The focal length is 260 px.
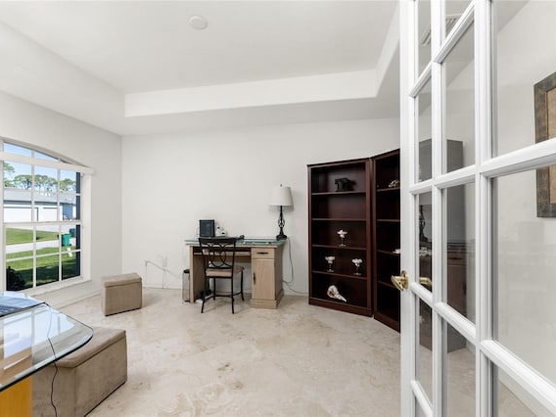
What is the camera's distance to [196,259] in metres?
3.64

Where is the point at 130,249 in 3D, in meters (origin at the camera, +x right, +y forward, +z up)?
(-2.50, 4.46, -0.69)

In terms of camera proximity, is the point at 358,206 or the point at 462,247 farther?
the point at 358,206

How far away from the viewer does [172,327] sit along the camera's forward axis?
2.80 m

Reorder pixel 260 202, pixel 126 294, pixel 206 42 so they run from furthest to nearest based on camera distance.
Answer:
pixel 260 202
pixel 126 294
pixel 206 42

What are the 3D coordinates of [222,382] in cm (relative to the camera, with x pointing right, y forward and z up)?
(-40, 189, -125)

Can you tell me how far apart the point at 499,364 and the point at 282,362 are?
1.97 meters

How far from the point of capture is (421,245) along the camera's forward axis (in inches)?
33.0

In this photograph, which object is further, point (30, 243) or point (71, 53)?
point (30, 243)

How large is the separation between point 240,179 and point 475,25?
3.74m

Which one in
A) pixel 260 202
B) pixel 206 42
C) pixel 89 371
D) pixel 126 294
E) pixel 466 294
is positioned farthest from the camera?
pixel 260 202

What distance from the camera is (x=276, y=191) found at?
371 centimetres

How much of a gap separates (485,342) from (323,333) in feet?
7.79

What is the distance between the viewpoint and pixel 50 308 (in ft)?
4.96

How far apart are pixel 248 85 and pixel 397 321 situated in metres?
3.19

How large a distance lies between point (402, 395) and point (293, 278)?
299 centimetres

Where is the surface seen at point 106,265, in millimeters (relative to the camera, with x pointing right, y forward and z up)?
(-2716, 4160, -904)

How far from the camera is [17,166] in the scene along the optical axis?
315 cm

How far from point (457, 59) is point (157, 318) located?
3446 mm

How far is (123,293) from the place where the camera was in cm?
324

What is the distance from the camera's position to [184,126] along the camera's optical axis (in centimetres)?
402

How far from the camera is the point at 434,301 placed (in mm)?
708

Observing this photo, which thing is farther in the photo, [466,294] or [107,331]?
[107,331]
